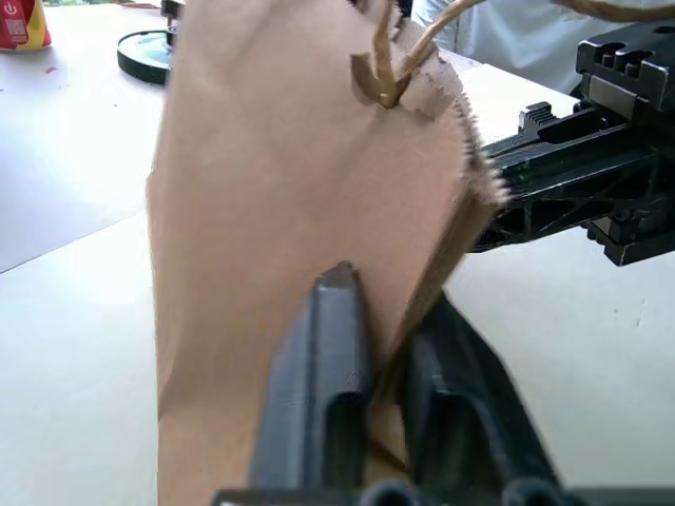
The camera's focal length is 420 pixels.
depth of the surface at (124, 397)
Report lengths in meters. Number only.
0.163
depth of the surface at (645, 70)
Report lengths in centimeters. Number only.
10.3
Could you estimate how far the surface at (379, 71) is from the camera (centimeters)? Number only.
8.6
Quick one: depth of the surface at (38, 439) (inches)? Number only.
5.8
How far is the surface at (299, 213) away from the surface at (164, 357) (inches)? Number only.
4.0
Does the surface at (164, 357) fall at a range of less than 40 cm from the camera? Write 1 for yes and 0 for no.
1
